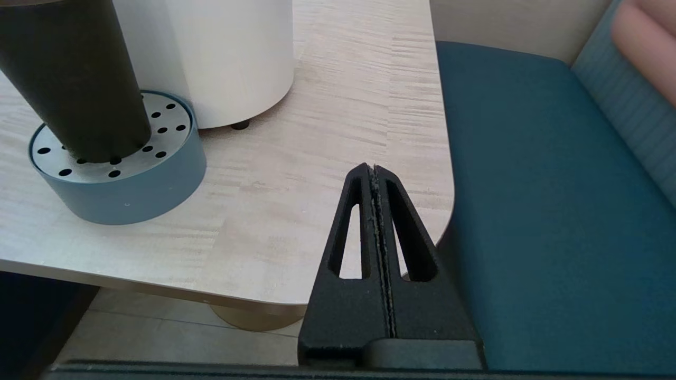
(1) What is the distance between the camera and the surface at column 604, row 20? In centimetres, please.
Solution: 114cm
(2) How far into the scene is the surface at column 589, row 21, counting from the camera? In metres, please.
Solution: 1.20m
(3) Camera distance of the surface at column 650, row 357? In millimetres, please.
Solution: 526mm
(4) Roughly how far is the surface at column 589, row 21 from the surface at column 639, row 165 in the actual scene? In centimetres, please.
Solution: 67cm
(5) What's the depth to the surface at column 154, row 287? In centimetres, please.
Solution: 25cm
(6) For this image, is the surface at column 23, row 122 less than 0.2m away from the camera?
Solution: no
